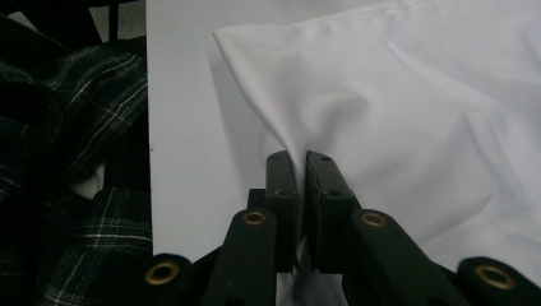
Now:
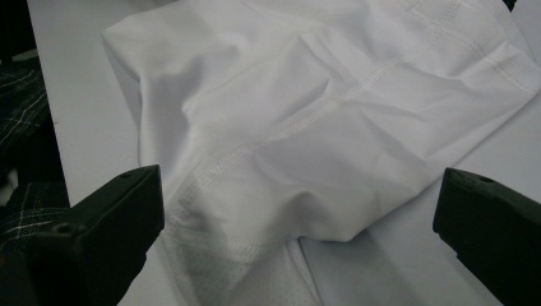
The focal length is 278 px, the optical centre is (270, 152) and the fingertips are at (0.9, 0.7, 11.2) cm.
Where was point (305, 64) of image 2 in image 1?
[465, 159]
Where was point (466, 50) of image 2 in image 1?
out of view
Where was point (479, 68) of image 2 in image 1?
out of view
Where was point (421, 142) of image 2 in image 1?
out of view
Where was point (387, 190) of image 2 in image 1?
out of view
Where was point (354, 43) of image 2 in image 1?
[537, 146]
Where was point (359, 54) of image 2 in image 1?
[539, 163]
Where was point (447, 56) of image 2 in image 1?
out of view
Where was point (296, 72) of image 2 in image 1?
[452, 168]
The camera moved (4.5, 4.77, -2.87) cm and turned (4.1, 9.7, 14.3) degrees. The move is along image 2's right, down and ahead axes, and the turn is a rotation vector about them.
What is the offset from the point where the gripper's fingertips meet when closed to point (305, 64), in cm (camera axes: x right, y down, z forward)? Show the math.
Same point in image 1: (465, 159)
Lens distortion: small
Without the rotation = (465, 159) rotated by (-4.1, -9.7, -14.3) degrees = (400, 139)
Disparity in x = 400 − 305 = 95 px
Pixels from centre = 400 − 270 = 130 px
Depth = (focal length × move right − pixels from centre × move ahead) / disparity = (278 × 4.5 − 130 × (-2.87)) / 95 = (1251 − (-373.1)) / 95 = 1624.1 / 95 = 17.1 cm
Right of the camera = (x − centre x) × depth / focal length = (305 − 270) × 17.1 / 278 = 2.2 cm
Down from the camera = (y − centre y) × depth / focal length = (64 − 152) × 17.1 / 278 = -5.4 cm
From the fingertips = (right, down, depth) − fingertips = (2.2, -5.4, 17.1) − (0.9, 0.7, 11.2) = (1.3, -6.1, 5.9) cm
Between the fingers? no
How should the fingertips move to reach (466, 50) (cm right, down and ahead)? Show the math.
Same point in image 1: out of view, so can't triangulate
Estimated depth ≈ 15.4 cm
Right of the camera ≈ 11.0 cm
Down from the camera ≈ -5.7 cm
From the fingertips = (right, down, depth) − fingertips = (11.0, -5.7, 15.4) − (0.9, 0.7, 11.2) = (10.1, -6.4, 4.2) cm
Between the fingers? no
